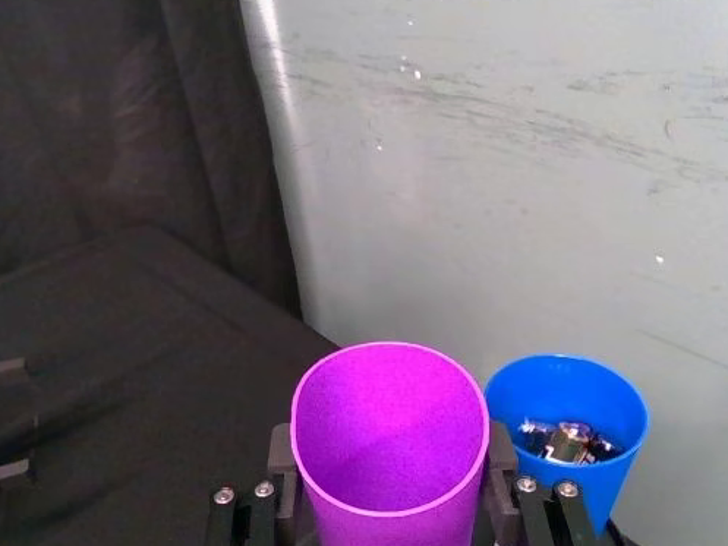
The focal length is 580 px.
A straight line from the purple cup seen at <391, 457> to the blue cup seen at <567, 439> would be 10.3 cm long.
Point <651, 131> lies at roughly 51.2 cm from the camera.
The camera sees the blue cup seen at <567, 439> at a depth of 24.7 cm.
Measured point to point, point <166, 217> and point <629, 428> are 76.5 cm apart.
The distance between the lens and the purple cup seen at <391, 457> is 18.0 cm.
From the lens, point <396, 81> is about 73.7 cm away.
